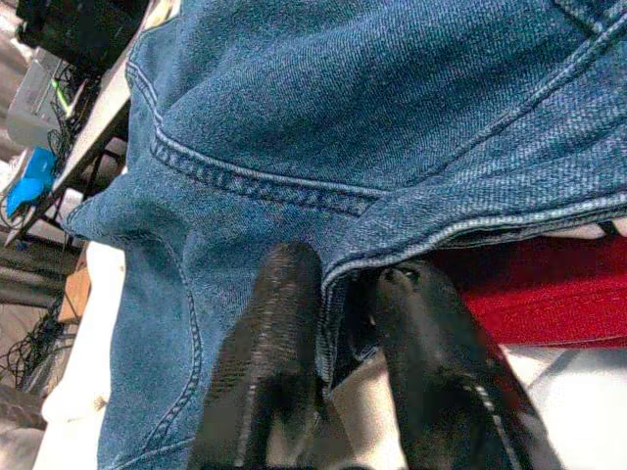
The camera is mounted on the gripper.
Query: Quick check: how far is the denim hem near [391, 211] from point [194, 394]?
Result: 12.3 centimeters
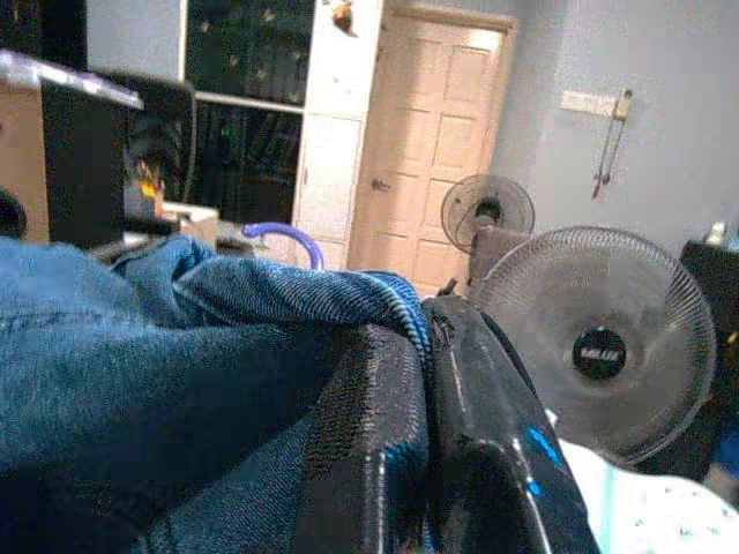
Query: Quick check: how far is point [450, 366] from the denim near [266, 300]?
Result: 4.0 centimeters
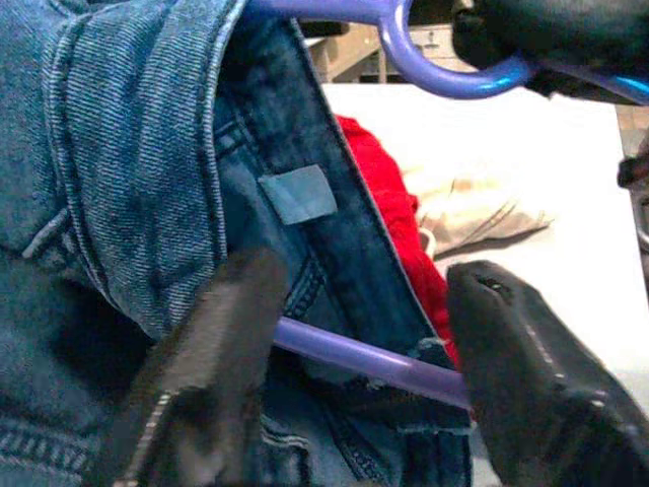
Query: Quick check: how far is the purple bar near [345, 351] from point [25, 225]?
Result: 9.4 centimeters
